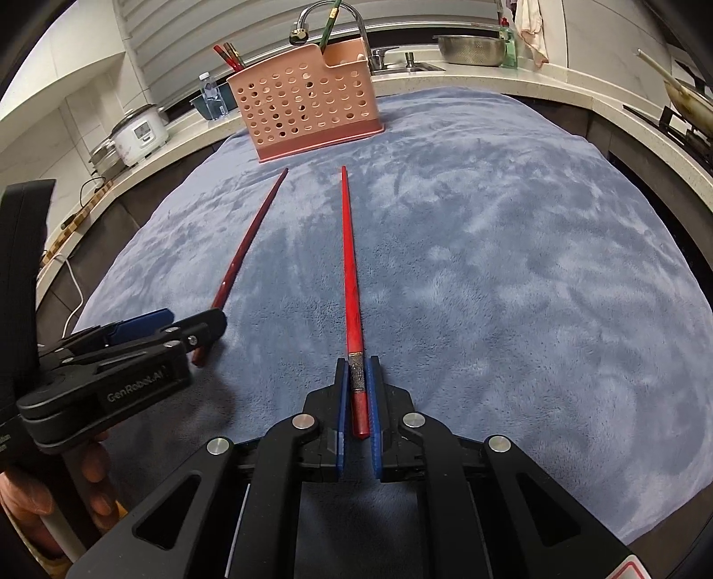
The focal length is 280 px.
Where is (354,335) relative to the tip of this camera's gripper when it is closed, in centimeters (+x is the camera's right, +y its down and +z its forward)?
(-0.3, -1.9, 0.2)

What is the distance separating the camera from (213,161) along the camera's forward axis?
467 millimetres

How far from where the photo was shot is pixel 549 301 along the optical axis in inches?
4.65

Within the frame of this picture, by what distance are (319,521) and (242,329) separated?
114mm

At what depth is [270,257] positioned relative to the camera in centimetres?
19.1

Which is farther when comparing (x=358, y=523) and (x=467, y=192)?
(x=467, y=192)

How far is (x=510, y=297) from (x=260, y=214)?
212 millimetres

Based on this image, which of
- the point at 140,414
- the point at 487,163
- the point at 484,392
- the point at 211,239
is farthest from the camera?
the point at 211,239

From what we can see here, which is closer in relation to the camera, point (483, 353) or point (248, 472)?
point (248, 472)

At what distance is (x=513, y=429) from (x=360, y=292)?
0.342ft

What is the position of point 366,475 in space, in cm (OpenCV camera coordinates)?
(0.3, 6.9, 9.3)

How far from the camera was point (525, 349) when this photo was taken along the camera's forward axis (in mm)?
108

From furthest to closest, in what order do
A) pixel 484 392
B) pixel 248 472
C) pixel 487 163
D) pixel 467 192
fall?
pixel 487 163, pixel 467 192, pixel 484 392, pixel 248 472

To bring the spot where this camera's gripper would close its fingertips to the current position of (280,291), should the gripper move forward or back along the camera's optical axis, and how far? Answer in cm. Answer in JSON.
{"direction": "forward", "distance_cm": 3.6}

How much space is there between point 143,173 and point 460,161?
90.6cm

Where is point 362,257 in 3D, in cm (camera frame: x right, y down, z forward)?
(0.2, -2.6, 16.9)

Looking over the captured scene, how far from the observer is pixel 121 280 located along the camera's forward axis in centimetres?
23.8

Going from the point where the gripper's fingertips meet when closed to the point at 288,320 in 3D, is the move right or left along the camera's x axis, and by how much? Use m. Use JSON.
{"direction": "left", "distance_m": 0.040}

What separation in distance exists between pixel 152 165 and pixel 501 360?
94.8 centimetres

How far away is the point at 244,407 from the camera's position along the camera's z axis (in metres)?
0.12

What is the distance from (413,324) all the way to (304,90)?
1.030 feet

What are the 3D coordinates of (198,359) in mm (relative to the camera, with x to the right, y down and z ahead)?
(-98, 36, 146)

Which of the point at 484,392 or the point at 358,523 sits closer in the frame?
the point at 358,523

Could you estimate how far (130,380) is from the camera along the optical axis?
2.93 inches

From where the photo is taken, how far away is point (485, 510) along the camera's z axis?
53mm

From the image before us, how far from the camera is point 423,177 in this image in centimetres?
21.3

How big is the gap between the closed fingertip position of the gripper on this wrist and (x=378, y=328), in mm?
25
